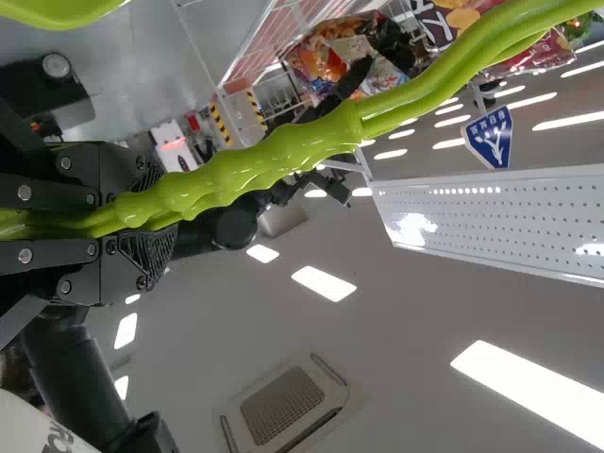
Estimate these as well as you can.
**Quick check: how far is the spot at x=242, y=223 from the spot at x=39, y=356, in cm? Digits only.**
30.8

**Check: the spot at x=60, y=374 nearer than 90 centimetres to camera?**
Yes

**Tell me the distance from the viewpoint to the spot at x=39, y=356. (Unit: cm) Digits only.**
46.1

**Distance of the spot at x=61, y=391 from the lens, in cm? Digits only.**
45.7

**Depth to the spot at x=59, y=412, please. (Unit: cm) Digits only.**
45.5

